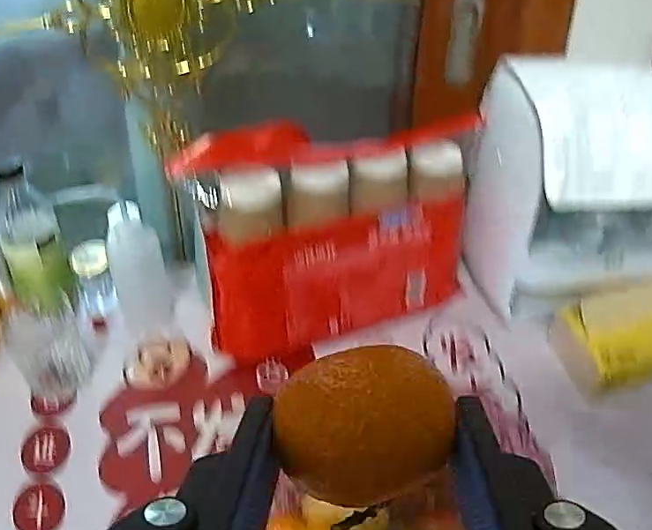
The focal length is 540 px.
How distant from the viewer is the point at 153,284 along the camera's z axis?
578mm

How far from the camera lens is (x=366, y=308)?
0.578 m

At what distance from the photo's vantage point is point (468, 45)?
59.5 cm

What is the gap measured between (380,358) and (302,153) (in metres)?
0.406

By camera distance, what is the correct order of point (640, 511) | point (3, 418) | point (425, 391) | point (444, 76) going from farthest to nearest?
point (444, 76)
point (3, 418)
point (640, 511)
point (425, 391)

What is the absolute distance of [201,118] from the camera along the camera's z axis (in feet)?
2.016

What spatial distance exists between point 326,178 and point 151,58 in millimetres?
249

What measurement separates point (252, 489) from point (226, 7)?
556 mm

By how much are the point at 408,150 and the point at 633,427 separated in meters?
0.382

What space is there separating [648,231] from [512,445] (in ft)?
1.076

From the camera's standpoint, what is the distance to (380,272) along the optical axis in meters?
0.557

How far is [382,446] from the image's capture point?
9.8 centimetres

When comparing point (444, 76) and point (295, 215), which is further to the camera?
point (444, 76)

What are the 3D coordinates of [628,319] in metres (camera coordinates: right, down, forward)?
(0.332, 0.059, 0.528)

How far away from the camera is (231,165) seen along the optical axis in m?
0.464

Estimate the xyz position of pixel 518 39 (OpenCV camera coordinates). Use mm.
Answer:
(226, -271, 579)

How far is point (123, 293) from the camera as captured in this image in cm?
56.9

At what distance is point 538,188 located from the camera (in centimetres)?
48.2

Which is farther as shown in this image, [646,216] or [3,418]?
[646,216]

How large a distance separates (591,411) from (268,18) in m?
0.554

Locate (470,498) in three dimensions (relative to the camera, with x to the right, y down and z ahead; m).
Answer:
(0.027, 0.044, 0.093)

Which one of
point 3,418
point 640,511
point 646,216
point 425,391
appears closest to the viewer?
point 425,391
